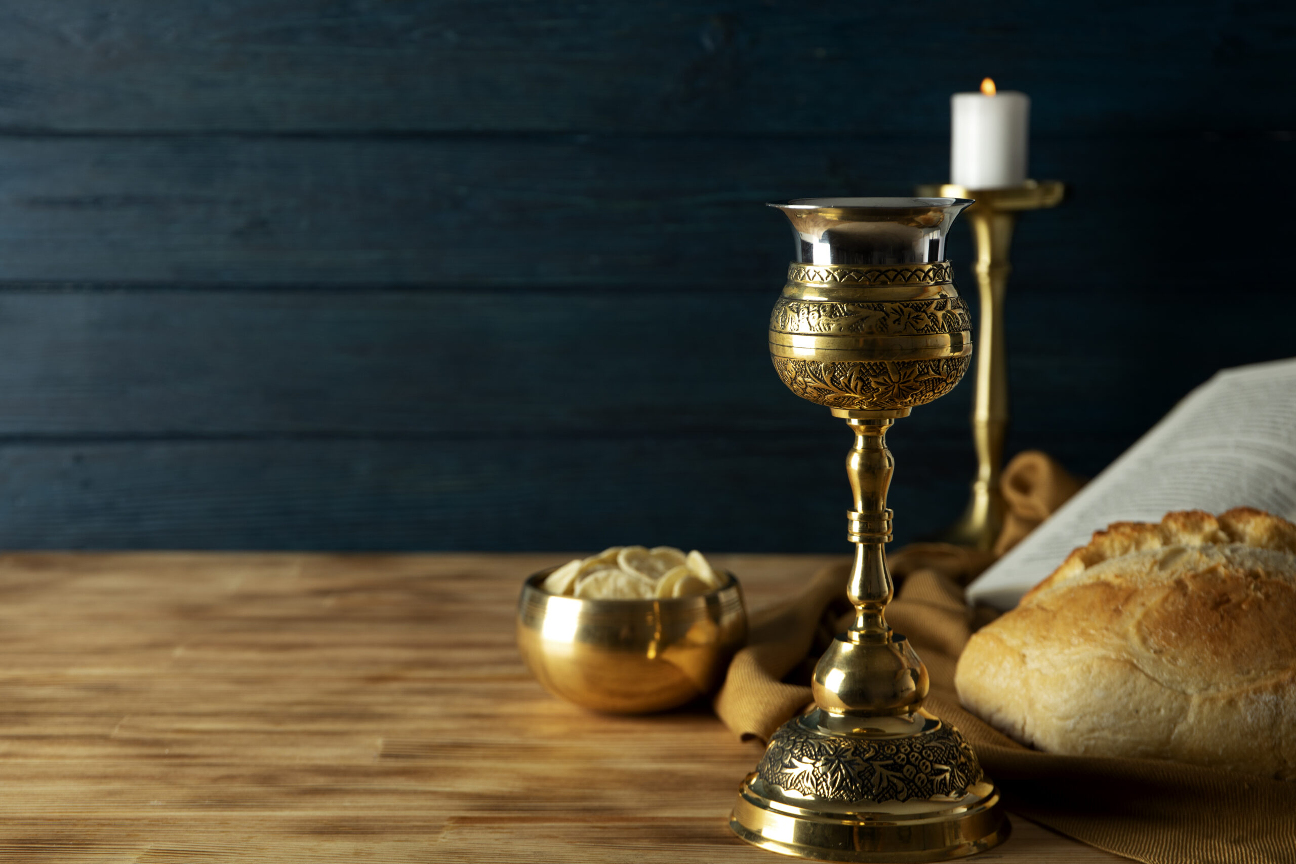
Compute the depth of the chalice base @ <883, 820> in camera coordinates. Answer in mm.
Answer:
Close to 707 millimeters.
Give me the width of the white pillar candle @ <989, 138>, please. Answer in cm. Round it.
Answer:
Something like 4 centimeters.
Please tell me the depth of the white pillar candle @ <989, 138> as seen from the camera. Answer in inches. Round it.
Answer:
45 inches or so.
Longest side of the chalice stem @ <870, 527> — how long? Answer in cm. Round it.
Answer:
around 8 centimeters
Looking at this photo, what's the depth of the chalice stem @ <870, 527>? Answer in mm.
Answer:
It's roughly 728 millimeters from the lens.
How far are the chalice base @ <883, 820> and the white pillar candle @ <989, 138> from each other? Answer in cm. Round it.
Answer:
About 53 centimeters.
